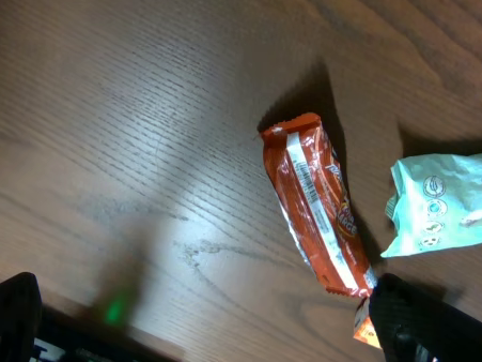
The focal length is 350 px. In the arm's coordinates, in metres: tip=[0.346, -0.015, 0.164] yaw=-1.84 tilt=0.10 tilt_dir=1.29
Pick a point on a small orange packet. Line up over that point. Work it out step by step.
Small orange packet: pixel (299, 156)
Spot straight below the gripper: (227, 110)
Error right in the image ≈ 0.050 m
Error up in the image ≈ -0.022 m
Image right, in the arm's axes = (cos(yaw), sin(yaw)) = (cos(-1.84), sin(-1.84)) = (-0.266, -0.964)
Image up, in the arm's axes = (-sin(yaw), cos(yaw)) = (0.964, -0.266)
Move = error right · image right + error up · image up = 0.050 · (-0.266, -0.964) + (-0.022) · (0.964, -0.266) = (-0.035, -0.042) m
Target = tip + move = (0.346, -0.015) + (-0.035, -0.042) = (0.311, -0.057) m
Distance to move = √((-0.035)² + (-0.042)²) = 0.055 m
Lined up before moving (within 0.02 m)? 0.055 ≥ 0.02, so no
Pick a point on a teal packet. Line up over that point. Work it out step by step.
Teal packet: pixel (465, 202)
Spot straight below the gripper: (227, 110)
Error right in the image ≈ 0.152 m
Error up in the image ≈ -0.039 m
Image right, in the arm's axes = (cos(yaw), sin(yaw)) = (cos(-1.84), sin(-1.84)) = (-0.266, -0.964)
Image up, in the arm's axes = (-sin(yaw), cos(yaw)) = (0.964, -0.266)
Move = error right · image right + error up · image up = 0.152 · (-0.266, -0.964) + (-0.039) · (0.964, -0.266) = (-0.078, -0.136) m
Target = tip + move = (0.346, -0.015) + (-0.078, -0.136) = (0.268, -0.151) m
Distance to move = √((-0.078)² + (-0.136)²) = 0.157 m
Lined up before moving (within 0.02 m)? 0.157 ≥ 0.02, so no
